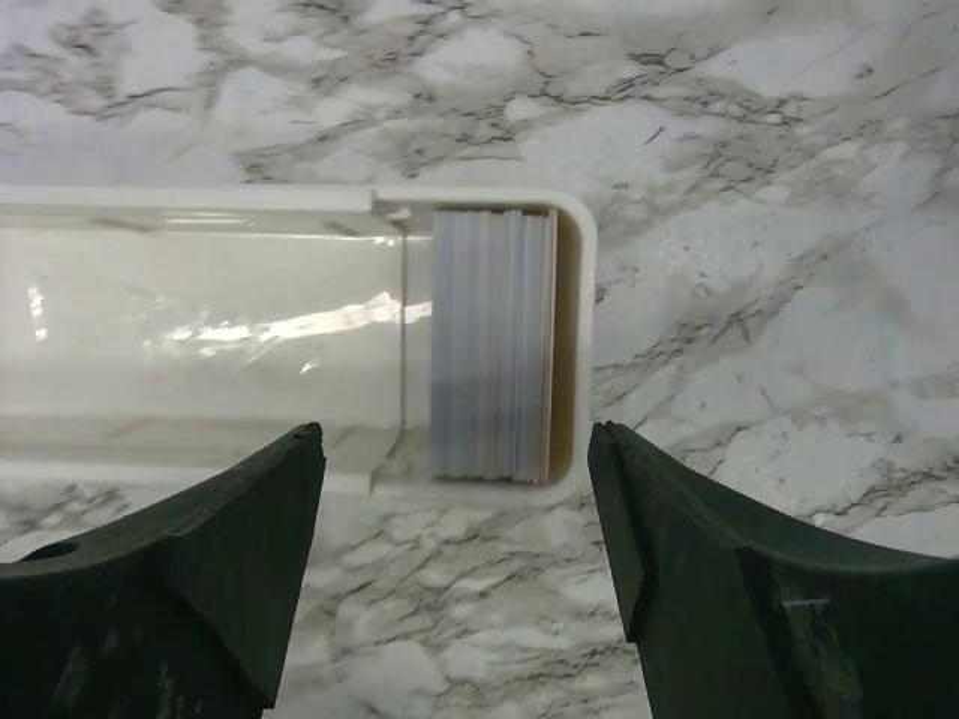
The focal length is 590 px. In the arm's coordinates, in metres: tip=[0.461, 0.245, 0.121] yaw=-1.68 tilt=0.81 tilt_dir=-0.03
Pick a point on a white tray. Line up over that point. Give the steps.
White tray: pixel (185, 322)
Going straight down, the gripper lands at: (476, 416)
Error right in the picture ≈ -0.127 m
Error up in the picture ≈ 0.032 m
Picture right, in the arm's axes = (cos(yaw), sin(yaw)) = (cos(-1.68), sin(-1.68)) = (-0.109, -0.994)
Picture up, in the arm's axes = (-sin(yaw), cos(yaw)) = (0.994, -0.109)
Move = error right × picture right + error up × picture up = -0.127 × (-0.109, -0.994) + 0.032 × (0.994, -0.109) = (0.046, 0.123) m
Target = tip + move = (0.461, 0.245) + (0.046, 0.123) = (0.507, 0.368) m
Distance to move = √(0.046² + 0.123²) = 0.131 m
Lined up to begin with (within 0.02 m)? 0.131 ≥ 0.02, so no
